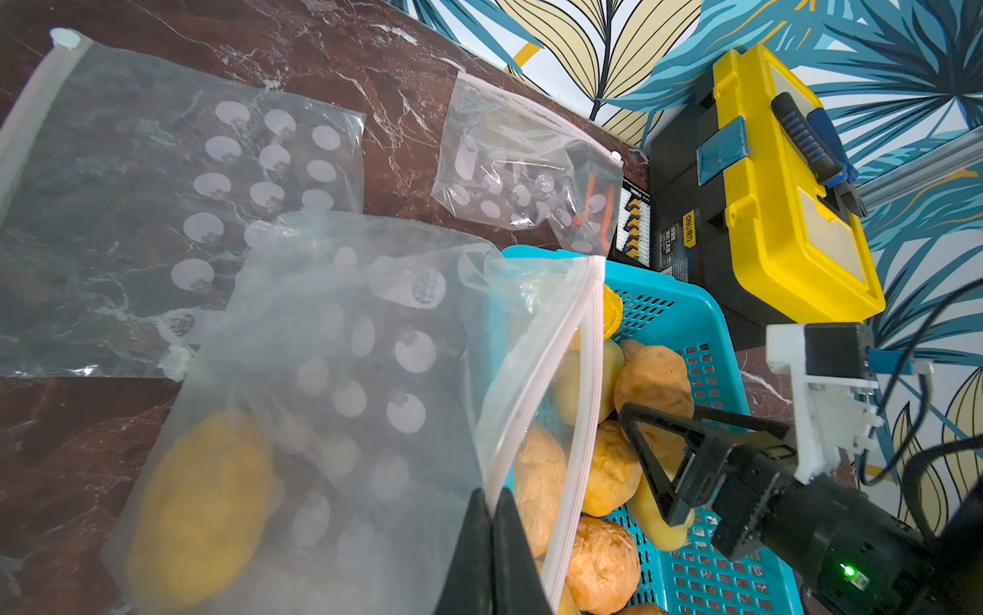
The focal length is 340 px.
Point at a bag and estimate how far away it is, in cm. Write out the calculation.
Position in the image: (524, 169)
Endpoints: (442, 139), (619, 192)
Size in the image = √((619 − 442)² + (192 − 139)²) = 185 px
Physical size ≈ 24.8 cm
Depth = focal length × physical size / size in the image = 340 × 24.8 / 185 = 45.6 cm
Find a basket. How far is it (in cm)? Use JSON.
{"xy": [691, 581], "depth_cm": 32.0}
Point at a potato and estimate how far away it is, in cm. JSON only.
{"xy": [616, 468], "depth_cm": 29.3}
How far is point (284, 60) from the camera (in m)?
0.354
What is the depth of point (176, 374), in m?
0.239
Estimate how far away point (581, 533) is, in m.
0.267
